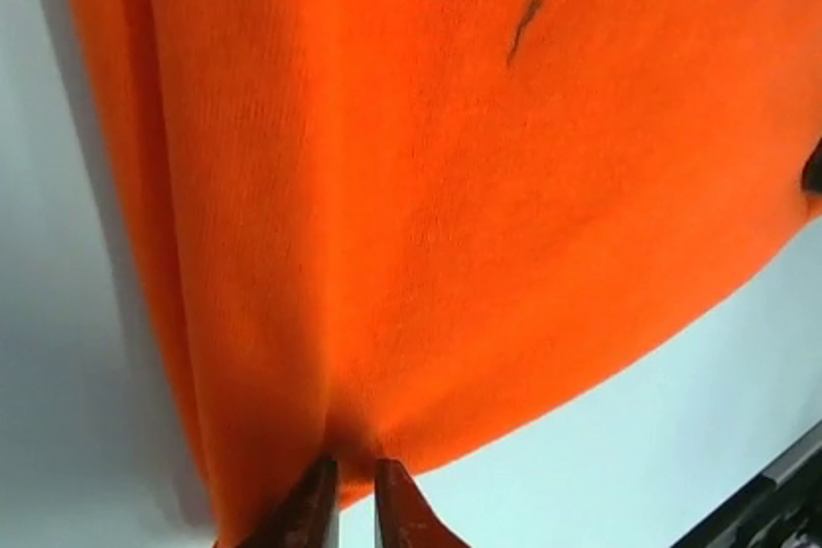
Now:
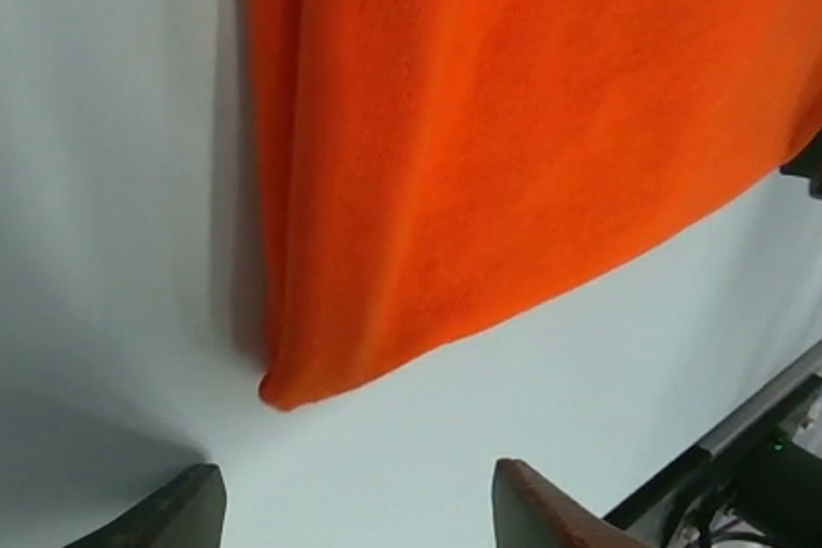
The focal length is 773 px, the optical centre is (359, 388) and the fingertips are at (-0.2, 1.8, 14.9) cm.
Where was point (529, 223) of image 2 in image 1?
[492, 366]
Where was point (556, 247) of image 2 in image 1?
[524, 382]
